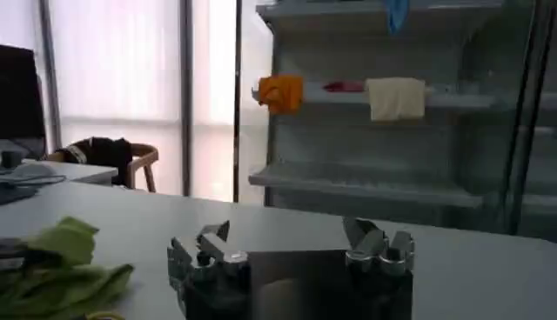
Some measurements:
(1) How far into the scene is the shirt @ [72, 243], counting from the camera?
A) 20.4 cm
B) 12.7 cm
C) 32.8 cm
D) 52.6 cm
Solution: C) 32.8 cm
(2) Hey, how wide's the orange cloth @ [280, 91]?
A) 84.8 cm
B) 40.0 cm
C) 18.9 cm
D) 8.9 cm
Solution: C) 18.9 cm
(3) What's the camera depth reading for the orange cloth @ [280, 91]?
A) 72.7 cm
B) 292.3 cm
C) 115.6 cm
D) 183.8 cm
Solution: C) 115.6 cm
